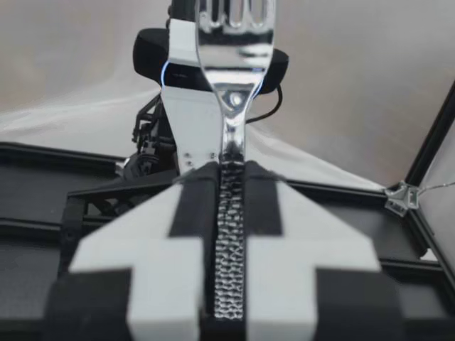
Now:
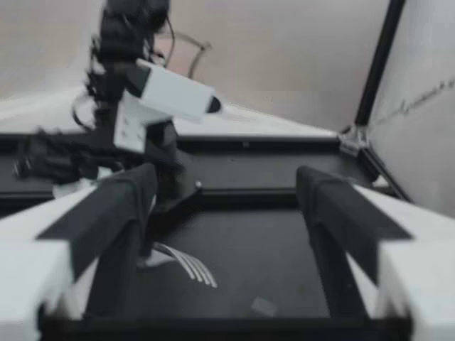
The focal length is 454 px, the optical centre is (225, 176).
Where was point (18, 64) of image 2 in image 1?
[58, 73]
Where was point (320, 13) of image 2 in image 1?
[387, 61]
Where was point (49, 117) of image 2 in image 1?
[82, 132]
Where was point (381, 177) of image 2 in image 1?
[430, 251]
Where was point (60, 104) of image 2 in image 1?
[94, 118]
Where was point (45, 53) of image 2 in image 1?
[86, 65]
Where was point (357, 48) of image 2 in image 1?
[421, 103]
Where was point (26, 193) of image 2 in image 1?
[48, 224]
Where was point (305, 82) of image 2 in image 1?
[357, 129]
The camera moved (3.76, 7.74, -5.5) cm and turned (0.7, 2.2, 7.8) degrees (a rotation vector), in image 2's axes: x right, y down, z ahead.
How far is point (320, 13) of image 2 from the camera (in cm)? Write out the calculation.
Match in image 1: (387, 61)
Lens distortion: small
With the camera's turn undone = (387, 61) rotated by (-0.7, -2.2, -7.8) degrees = (351, 49)
Shift in y = 49 - 13 = 36 px
Pixels from centre = 49 - 176 = -127 px
Depth = (focal length * move down - pixels from centre * move ahead) / shift = (454 * 7.74 - (-127) * (-5.5)) / 36 = (3513.96 - 698.5) / 36 = 2815.46 / 36 = 78.2 cm
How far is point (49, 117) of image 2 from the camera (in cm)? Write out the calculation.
Match in image 1: (82, 132)
Lens distortion: small
With the camera's turn undone = (82, 132) rotated by (-0.7, -2.2, -7.8) degrees = (58, 158)
Shift in y = 158 - 117 = 41 px
Pixels from centre = 158 - 176 = -18 px
Depth = (focal length * move down - pixels from centre * move ahead) / shift = (454 * 7.74 - (-18) * (-5.5)) / 41 = (3513.96 - 99) / 41 = 3414.96 / 41 = 83.3 cm
